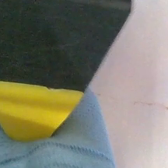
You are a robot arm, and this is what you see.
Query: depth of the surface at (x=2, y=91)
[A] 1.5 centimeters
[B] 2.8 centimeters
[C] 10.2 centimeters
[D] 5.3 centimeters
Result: C
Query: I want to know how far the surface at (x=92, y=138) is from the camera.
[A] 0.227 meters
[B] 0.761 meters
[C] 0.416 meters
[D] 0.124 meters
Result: D
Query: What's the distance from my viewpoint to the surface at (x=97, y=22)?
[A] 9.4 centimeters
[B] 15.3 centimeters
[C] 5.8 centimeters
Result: A
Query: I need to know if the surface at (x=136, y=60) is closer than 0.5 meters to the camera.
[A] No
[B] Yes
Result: B
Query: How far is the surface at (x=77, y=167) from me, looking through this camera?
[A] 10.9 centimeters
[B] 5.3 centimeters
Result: A
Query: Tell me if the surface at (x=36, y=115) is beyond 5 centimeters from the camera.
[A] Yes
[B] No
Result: A
